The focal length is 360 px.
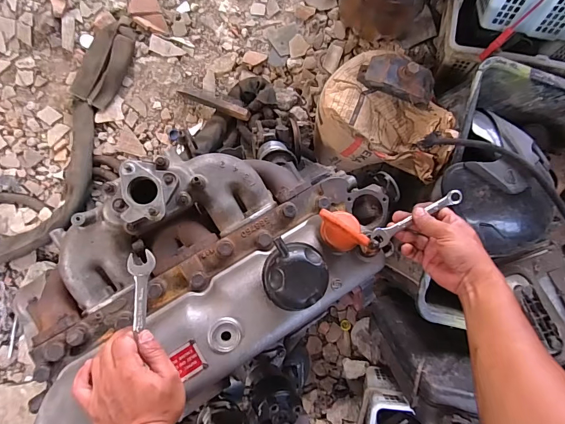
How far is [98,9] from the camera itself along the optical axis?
1071 mm

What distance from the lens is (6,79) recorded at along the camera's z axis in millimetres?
1054

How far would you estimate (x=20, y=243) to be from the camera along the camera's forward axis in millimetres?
1024

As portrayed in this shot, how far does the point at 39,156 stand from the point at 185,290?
0.791m

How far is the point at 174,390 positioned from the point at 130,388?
4.6 cm

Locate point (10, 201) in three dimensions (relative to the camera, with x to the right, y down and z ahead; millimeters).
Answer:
(-740, -30, 1030)

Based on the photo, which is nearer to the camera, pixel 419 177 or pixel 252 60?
pixel 419 177

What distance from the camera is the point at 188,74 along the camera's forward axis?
1.099m

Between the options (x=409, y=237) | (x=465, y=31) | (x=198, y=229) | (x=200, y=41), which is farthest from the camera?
(x=200, y=41)

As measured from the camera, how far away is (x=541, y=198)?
70.0cm

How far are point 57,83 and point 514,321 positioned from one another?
3.993 feet

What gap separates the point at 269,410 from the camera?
0.535 m

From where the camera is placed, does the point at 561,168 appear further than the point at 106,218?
Yes

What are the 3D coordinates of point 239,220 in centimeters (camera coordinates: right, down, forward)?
(-6.6, 1.3, 57.0)

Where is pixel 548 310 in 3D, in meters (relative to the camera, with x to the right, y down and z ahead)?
(0.558, 0.206, 0.739)

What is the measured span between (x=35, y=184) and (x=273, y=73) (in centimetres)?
75.0

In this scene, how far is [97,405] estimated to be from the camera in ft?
1.327

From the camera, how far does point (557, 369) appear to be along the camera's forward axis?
1.031ft

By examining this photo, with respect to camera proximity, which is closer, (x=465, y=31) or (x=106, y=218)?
(x=106, y=218)

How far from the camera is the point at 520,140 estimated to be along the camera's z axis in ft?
2.393

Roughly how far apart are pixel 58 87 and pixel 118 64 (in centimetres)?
18.5

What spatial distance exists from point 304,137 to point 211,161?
1.869ft

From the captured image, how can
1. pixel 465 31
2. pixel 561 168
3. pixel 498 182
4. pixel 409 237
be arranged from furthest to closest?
pixel 465 31
pixel 561 168
pixel 498 182
pixel 409 237
